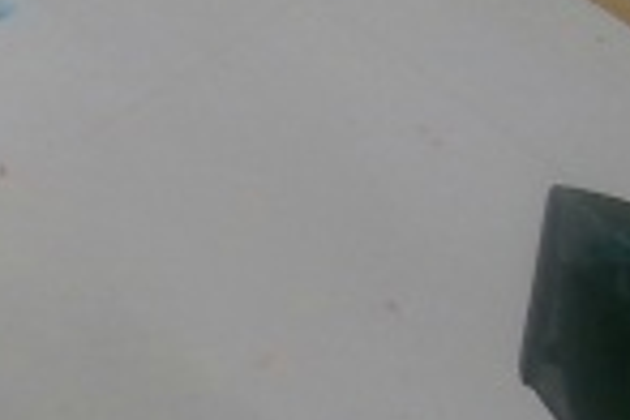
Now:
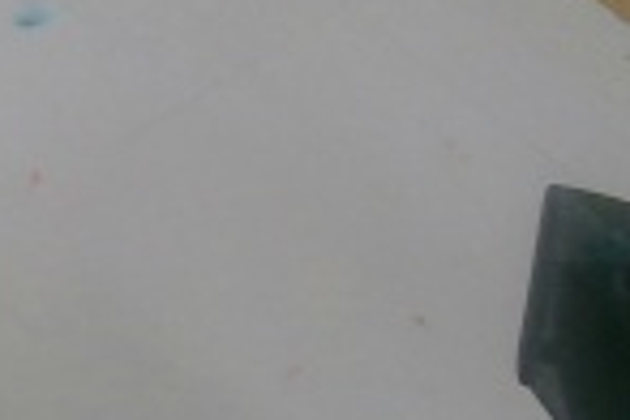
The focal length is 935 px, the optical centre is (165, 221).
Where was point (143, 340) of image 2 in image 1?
[113, 332]
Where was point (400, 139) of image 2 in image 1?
[371, 125]
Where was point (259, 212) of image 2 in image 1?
[229, 201]
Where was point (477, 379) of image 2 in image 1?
[450, 363]
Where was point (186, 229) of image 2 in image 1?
[156, 219]
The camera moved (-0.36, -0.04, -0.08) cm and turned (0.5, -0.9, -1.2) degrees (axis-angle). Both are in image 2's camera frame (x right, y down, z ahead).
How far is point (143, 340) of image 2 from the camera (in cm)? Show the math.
Match in image 1: (113, 332)
Lens distortion: small
Corrected for the turn = (113, 332) rotated by (-0.5, 0.9, 1.2) degrees = (125, 339)
Shift in x = 125 − 143 = -18 px
Pixels from centre = 125 − 165 = -40 px
Depth = (focal length × move right − pixels from centre × move ahead) ÷ shift = (935 × (-0.36) − (-40) × (-0.08)) ÷ (-18) = (-336.6 − 3.2) ÷ (-18) = -339.8 ÷ (-18) = 18.9 cm
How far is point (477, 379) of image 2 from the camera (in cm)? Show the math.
Match in image 1: (450, 363)
Lens distortion: small
Corrected for the turn = (450, 363) rotated by (-0.5, 0.9, 1.2) degrees = (463, 378)
Shift in x = 463 − 477 = -14 px
Pixels from centre = 463 − 165 = 298 px
Depth = (focal length × move right − pixels from centre × move ahead) ÷ shift = (935 × (-0.36) − 298 × (-0.08)) ÷ (-14) = (-336.6 − (-23.84)) ÷ (-14) = -312.76 ÷ (-14) = 22.3 cm
